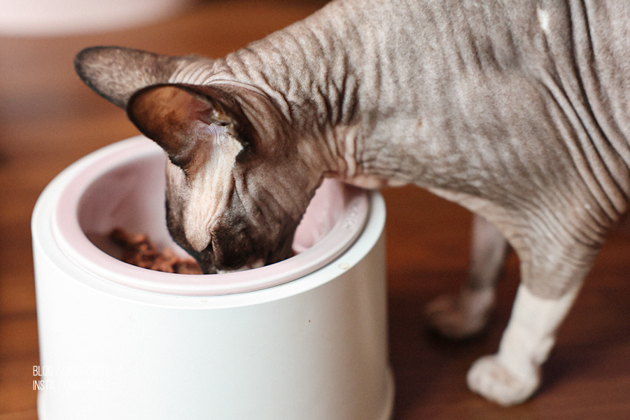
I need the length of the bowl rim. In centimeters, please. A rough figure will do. 13 cm
